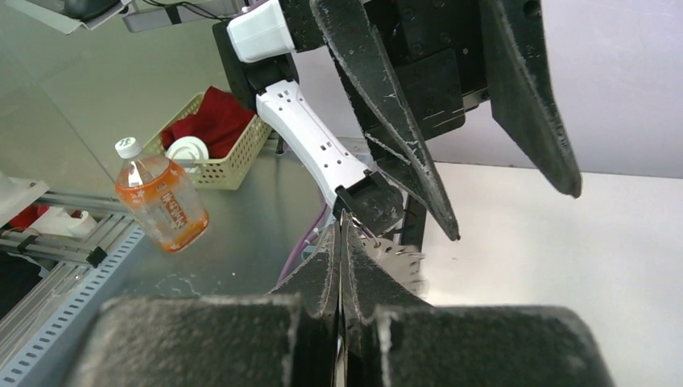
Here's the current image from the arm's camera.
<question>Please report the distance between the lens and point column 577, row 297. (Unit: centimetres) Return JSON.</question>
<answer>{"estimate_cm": 45.9}</answer>
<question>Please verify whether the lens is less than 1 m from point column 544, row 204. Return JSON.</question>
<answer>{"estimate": true}</answer>
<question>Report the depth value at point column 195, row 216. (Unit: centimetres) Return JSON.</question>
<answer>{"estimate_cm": 59.0}</answer>
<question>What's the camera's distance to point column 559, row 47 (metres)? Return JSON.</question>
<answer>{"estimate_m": 0.558}</answer>
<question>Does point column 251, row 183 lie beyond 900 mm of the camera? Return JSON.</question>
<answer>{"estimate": false}</answer>
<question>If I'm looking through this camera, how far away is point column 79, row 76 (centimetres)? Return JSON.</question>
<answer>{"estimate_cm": 128.0}</answer>
